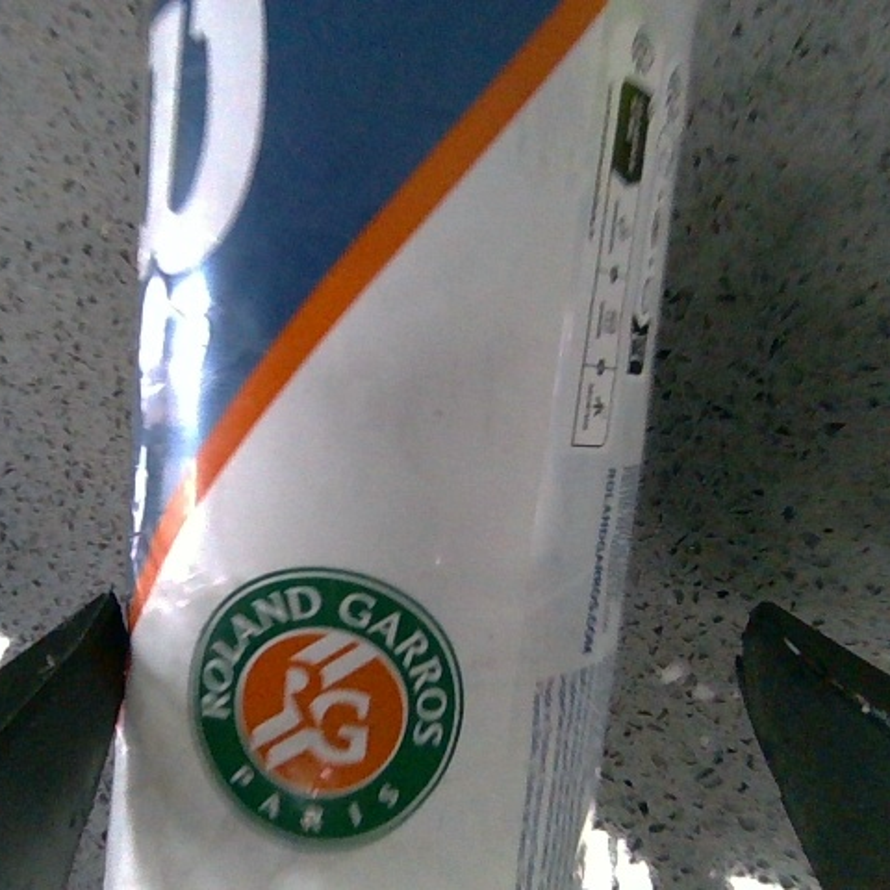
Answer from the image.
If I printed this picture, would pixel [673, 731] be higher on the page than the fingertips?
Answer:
no
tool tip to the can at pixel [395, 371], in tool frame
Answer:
left: 0.004 meters, up: 0.039 meters, back: 0.006 meters
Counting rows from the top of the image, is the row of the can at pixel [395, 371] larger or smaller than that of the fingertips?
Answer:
smaller
